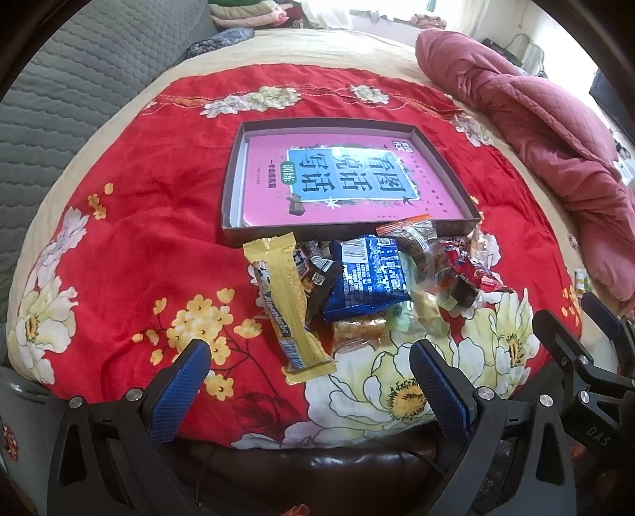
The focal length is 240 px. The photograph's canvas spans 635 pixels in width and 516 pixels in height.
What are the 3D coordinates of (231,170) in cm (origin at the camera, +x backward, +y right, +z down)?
(-26.9, -9.9, -12.4)

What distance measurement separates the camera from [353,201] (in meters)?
0.283

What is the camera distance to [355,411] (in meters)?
0.175

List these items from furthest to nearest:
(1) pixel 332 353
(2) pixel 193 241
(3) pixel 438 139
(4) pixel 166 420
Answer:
(3) pixel 438 139 → (2) pixel 193 241 → (1) pixel 332 353 → (4) pixel 166 420

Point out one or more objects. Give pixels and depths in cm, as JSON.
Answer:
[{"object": "long yellow bar", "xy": [290, 306], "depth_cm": 17.2}, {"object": "red floral blanket", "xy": [139, 222], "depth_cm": 24.2}, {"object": "pink book", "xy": [349, 179], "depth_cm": 30.2}, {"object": "shallow brown box", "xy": [232, 175], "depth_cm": 27.1}, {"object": "blue packet", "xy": [365, 274], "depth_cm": 18.7}, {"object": "orange strip", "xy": [417, 238], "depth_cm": 21.5}]

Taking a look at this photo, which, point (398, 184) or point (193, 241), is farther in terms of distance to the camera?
point (398, 184)

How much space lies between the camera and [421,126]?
39.9 cm

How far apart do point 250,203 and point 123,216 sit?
0.189 metres

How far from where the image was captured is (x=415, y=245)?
213 mm

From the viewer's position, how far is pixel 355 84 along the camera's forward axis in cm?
47.2

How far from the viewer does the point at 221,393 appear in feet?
0.543

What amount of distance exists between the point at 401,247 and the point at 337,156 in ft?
0.607

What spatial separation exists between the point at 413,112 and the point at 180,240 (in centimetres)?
51.5

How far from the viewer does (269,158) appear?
1.042 feet

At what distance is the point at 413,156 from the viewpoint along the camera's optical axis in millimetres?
348

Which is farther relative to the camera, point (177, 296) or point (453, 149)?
point (453, 149)

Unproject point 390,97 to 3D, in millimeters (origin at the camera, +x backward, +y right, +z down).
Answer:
(-448, 183, -411)

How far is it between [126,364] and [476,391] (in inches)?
10.31
